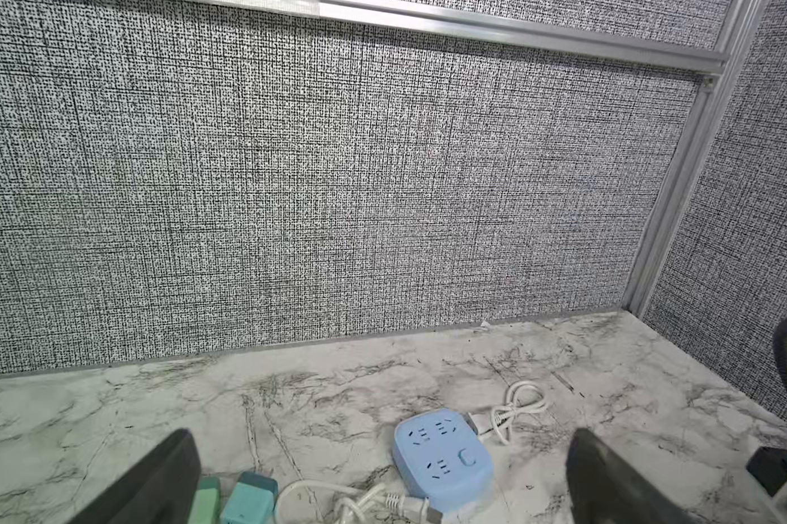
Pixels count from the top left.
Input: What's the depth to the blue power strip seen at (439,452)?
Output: Around 16.6 inches.
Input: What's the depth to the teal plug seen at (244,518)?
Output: Around 13.7 inches.
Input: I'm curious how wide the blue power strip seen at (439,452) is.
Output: 3.9 inches wide.
